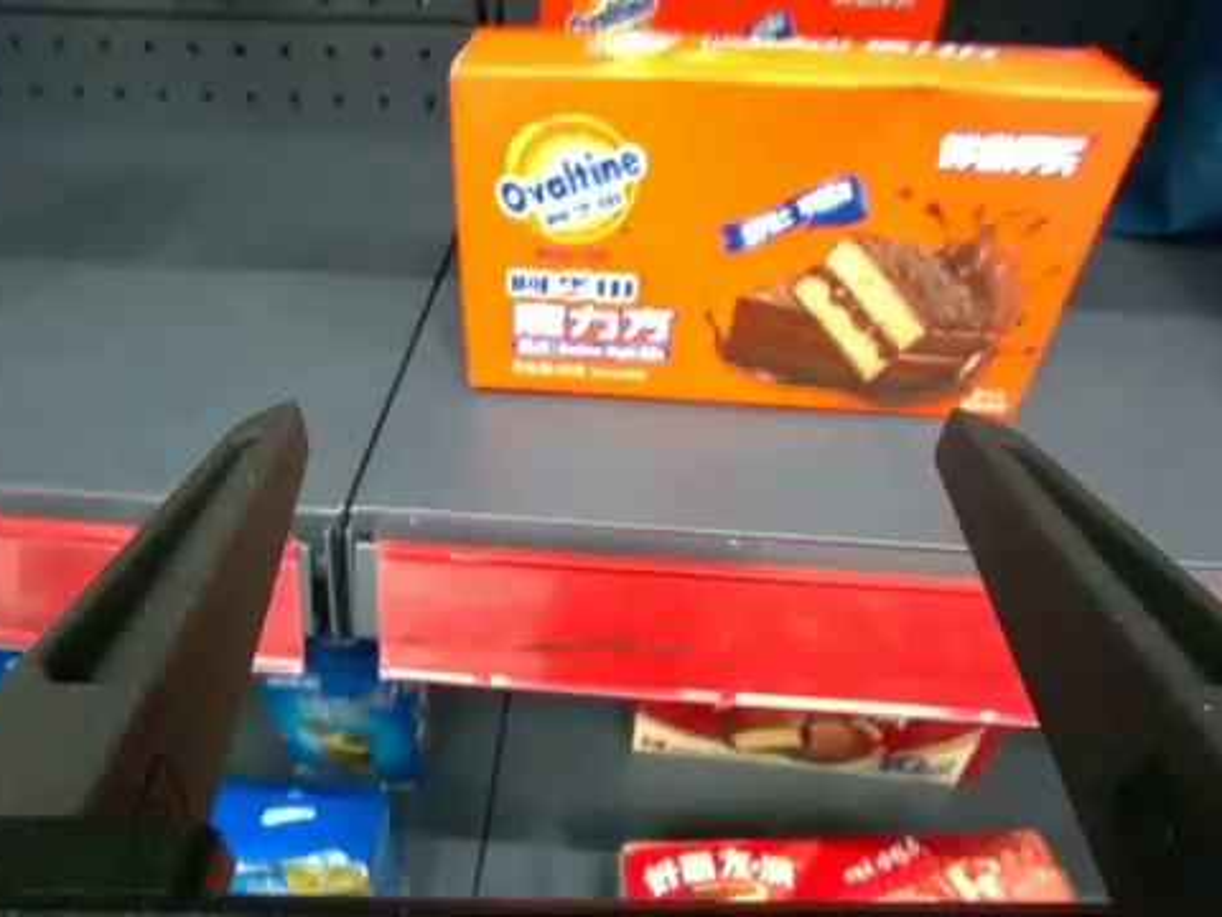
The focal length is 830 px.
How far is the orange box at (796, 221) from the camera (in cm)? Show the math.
Physical span ≈ 16.8 cm
Edges: (458, 204), (1093, 236)
Span in the image = √((1093 − 458)² + (236 − 204)²) = 636 px
Distance from the camera = focal length × physical span ÷ span in the image = 830 × 16.8 ÷ 636 = 21.9 cm
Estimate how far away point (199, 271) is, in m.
0.32
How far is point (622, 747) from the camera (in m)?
0.58
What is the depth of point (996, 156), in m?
0.21
